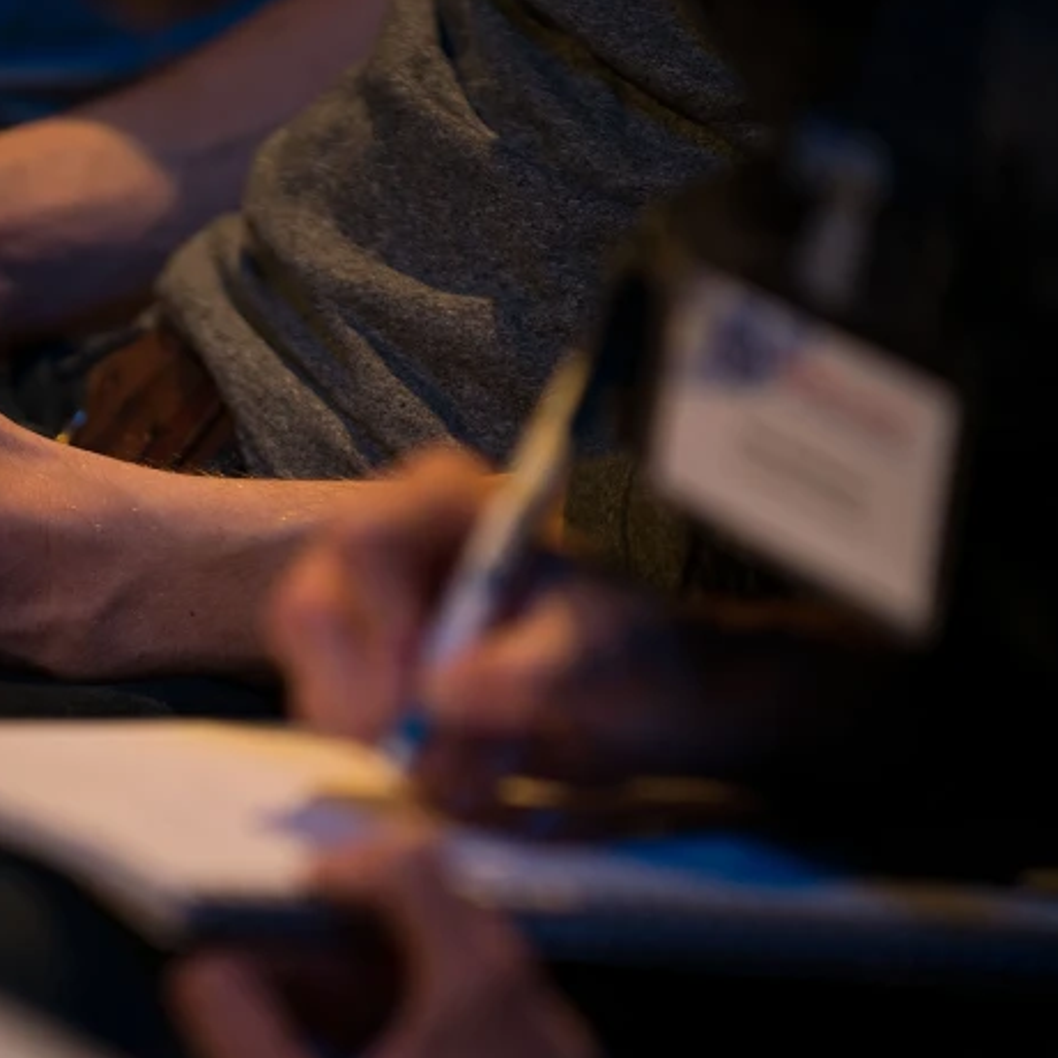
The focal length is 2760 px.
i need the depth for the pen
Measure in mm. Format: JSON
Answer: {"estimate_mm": 757}
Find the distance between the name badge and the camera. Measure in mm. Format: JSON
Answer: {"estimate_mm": 741}
